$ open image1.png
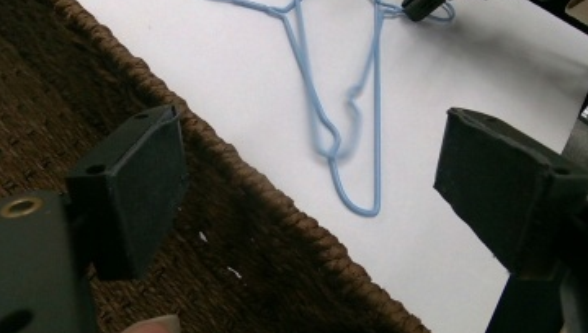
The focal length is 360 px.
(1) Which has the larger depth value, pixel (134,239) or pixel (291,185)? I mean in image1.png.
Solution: pixel (291,185)
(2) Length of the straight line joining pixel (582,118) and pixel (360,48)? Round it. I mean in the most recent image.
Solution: about 145 centimeters
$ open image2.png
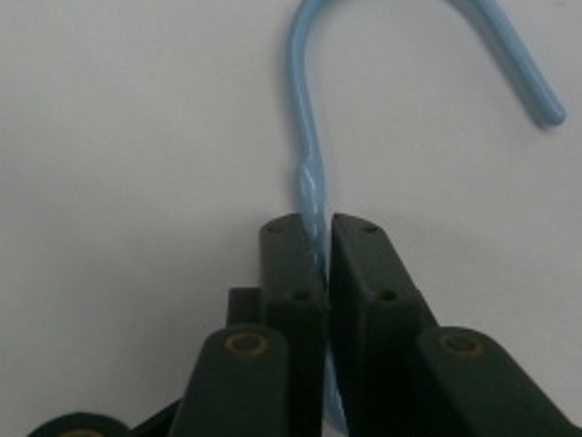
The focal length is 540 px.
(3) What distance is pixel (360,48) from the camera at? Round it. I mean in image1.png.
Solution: about 35 centimeters
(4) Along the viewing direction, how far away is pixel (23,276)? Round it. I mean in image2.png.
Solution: about 11 centimeters
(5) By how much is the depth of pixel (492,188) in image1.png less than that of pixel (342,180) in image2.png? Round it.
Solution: 3 centimeters
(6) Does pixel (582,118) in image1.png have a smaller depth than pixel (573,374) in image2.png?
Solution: no
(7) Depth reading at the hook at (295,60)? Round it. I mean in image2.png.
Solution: about 11 centimeters
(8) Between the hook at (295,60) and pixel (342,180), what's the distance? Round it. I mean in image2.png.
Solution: about 3 centimeters
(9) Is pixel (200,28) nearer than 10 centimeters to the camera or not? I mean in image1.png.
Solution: no
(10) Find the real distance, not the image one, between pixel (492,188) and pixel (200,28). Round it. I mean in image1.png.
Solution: about 30 centimeters
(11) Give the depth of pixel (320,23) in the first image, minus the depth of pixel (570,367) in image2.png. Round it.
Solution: 25 centimeters
